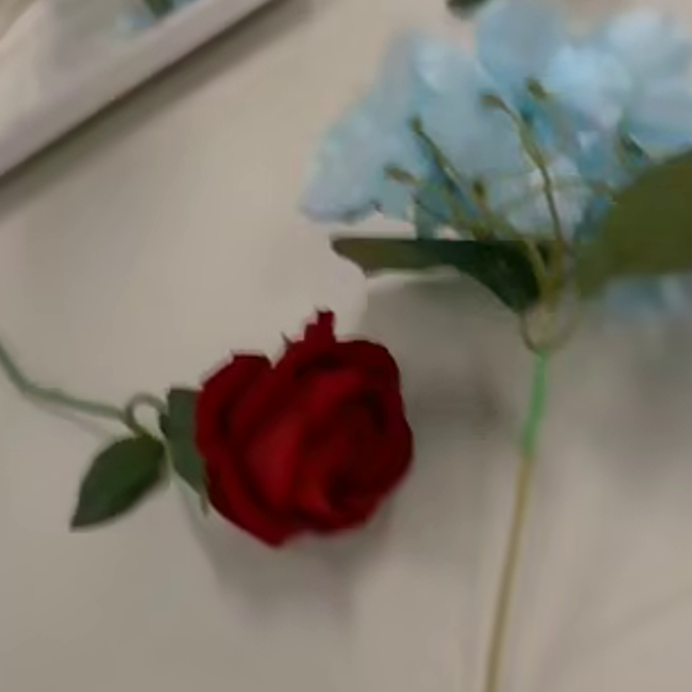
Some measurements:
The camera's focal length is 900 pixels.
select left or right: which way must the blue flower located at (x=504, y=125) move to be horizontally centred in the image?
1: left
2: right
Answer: 1
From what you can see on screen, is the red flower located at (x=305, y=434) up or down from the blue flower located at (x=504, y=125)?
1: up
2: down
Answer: 2
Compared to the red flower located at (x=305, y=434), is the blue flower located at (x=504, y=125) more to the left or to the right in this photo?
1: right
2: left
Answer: 1
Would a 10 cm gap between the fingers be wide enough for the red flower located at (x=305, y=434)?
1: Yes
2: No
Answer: 1
